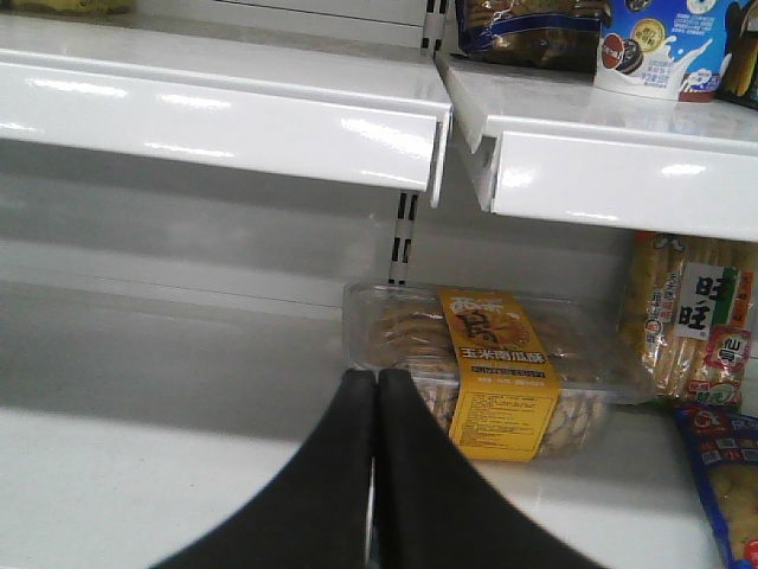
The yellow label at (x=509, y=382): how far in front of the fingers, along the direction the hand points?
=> That'd be 26.3 cm.
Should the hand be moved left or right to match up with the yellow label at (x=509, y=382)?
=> The answer is right.
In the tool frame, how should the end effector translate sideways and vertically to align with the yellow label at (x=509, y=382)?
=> It's 9.8 cm right and 16.0 cm down.
